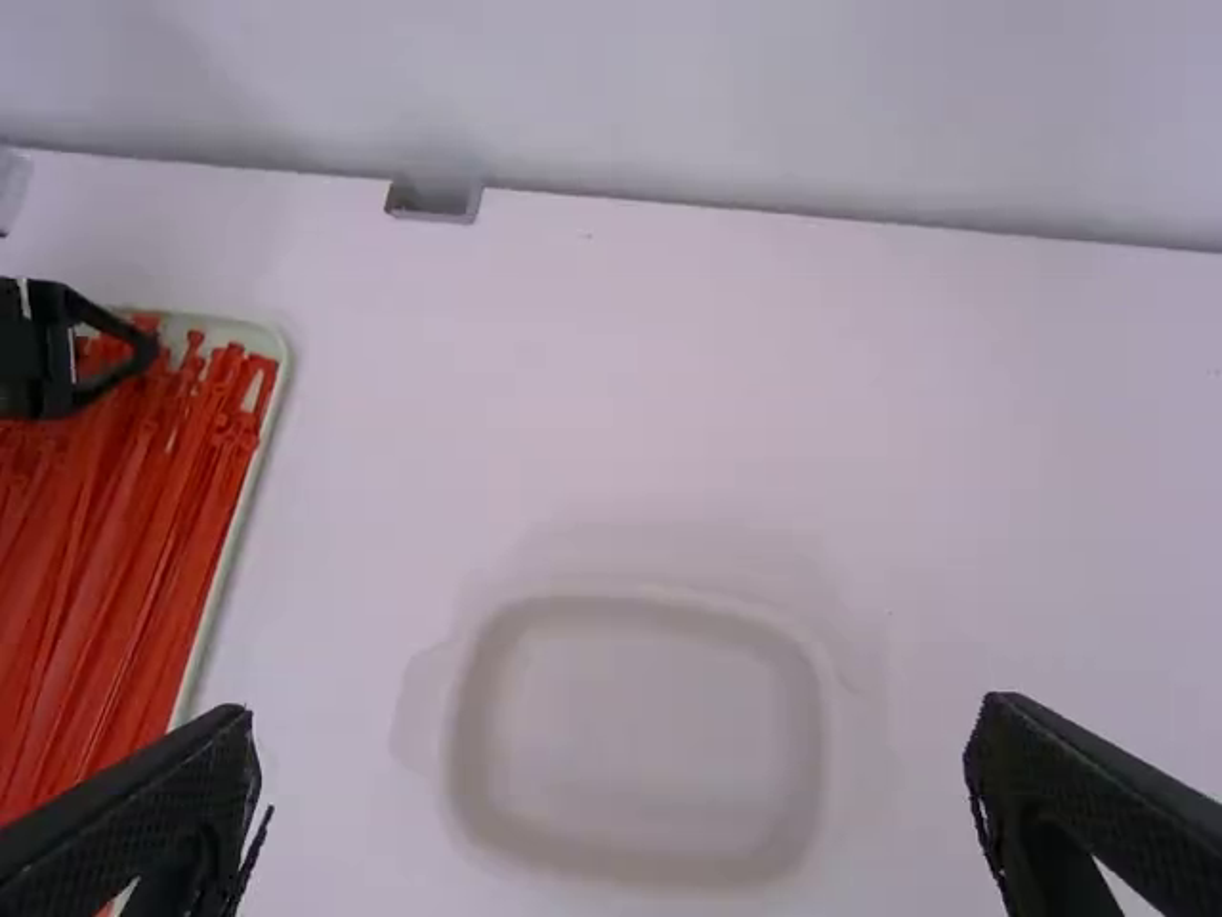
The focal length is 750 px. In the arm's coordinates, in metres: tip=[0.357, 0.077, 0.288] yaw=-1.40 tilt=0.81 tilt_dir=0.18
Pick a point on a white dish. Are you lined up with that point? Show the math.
White dish: pixel (640, 734)
Spot straight below the gripper: (632, 744)
Gap right in the image ≈ 0.004 m
Gap up in the image ≈ 0.005 m
Image right, in the arm's axes = (cos(yaw), sin(yaw)) = (cos(-1.40), sin(-1.40)) = (0.170, -0.985)
Image up, in the arm's axes = (-sin(yaw), cos(yaw)) = (0.985, 0.170)
Move = gap right × image right + gap up × image up = 0.004 × (0.170, -0.985) + 0.005 × (0.985, 0.170) = (0.006, -0.003) m
Target = tip + move = (0.357, 0.077) + (0.006, -0.003) = (0.363, 0.074) m
Length of the move = √(0.006² + (-0.003)²) = 0.007 m
Lined up (within 0.02 m)? 0.007 < 0.02, so yes
